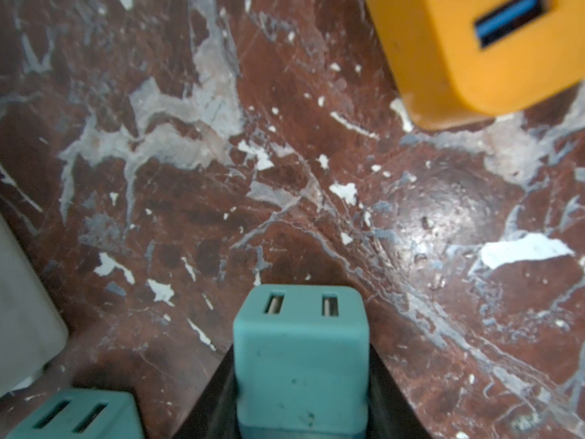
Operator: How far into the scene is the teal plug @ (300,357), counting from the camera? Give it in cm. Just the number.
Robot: 7.1
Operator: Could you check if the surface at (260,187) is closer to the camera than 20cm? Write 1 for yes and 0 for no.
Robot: 1
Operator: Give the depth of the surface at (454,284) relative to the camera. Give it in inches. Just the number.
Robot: 3.3
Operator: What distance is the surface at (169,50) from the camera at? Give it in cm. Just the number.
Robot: 8.0
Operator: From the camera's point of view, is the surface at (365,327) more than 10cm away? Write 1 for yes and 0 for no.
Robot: 0
